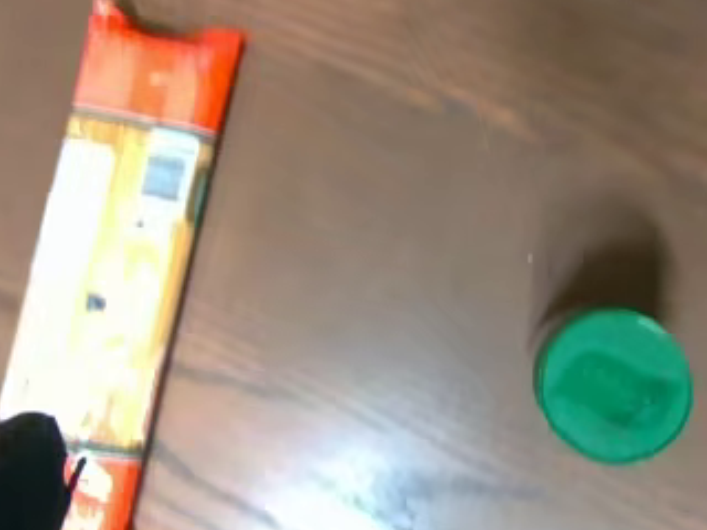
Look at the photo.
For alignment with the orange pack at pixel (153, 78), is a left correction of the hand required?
Yes.

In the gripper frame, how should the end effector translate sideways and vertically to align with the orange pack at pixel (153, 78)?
Left: 14.7 cm, down: 4.4 cm.

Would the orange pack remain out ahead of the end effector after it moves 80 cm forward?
No.

